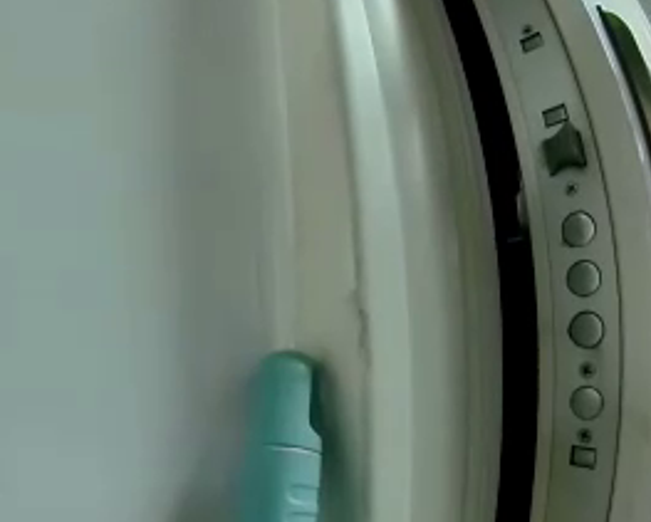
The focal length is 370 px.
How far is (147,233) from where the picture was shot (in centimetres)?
11.7

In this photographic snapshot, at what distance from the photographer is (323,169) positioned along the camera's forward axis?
0.137 meters

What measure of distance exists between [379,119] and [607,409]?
17.2 cm

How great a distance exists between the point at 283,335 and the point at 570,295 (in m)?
0.163

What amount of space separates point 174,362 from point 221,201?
2.32 inches

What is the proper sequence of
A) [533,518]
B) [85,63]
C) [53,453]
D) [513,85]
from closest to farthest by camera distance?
[53,453], [85,63], [533,518], [513,85]

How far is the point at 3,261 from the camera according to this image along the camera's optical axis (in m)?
0.090

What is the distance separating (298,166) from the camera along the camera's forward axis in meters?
0.146

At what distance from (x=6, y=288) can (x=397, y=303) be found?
123mm

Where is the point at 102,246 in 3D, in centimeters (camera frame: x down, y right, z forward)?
(-0.8, -6.9, 10.8)

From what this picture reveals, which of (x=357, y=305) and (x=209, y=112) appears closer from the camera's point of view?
(x=357, y=305)

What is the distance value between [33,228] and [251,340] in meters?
0.080

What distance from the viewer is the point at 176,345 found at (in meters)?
0.112

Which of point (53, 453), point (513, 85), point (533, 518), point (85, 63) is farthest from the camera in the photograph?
point (513, 85)

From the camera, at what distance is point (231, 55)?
5.98 inches

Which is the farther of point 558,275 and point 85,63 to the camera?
point 558,275

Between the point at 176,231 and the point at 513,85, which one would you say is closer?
the point at 176,231

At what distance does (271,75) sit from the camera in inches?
6.20

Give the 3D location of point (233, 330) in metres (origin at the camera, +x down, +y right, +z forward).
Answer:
(0.023, -0.031, 0.124)

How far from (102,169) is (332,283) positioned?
8.5 centimetres

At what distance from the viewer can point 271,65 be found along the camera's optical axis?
159mm

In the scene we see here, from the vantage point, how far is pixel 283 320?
133 mm

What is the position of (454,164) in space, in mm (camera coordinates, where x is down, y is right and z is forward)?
(-51, 66, 200)
